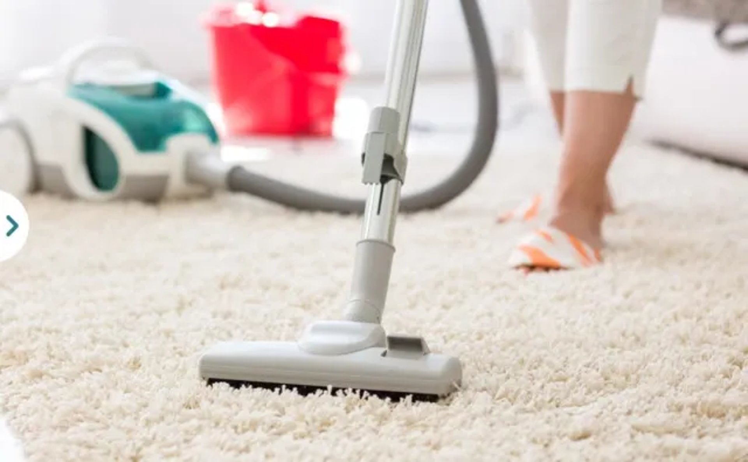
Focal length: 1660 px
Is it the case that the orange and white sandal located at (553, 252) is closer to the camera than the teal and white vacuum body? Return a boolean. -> True
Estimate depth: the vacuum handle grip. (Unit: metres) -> 2.84
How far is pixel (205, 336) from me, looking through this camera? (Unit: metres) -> 2.09
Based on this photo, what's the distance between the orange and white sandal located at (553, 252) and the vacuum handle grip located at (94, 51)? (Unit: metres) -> 0.93
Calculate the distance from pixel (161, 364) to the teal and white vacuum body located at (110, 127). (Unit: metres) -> 0.86
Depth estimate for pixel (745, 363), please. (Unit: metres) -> 2.01
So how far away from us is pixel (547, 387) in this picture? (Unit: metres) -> 1.93
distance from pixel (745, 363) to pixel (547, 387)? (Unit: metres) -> 0.26
